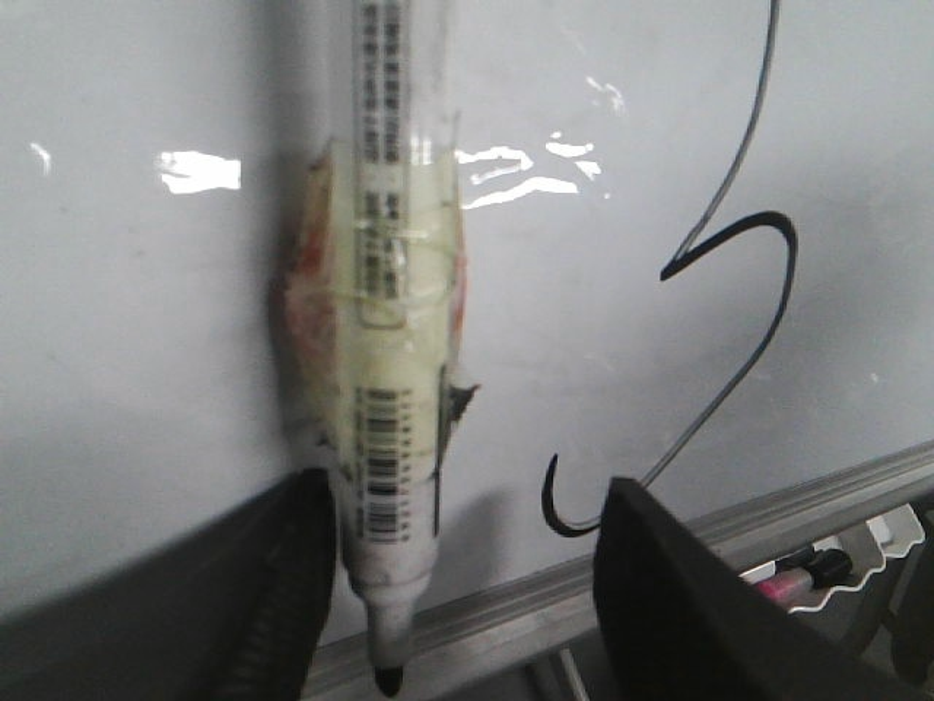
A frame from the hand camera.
Prompt: Determine the left-right offset of the marker at (391, 365) from the fingertips.
Response: left: 1.0 cm

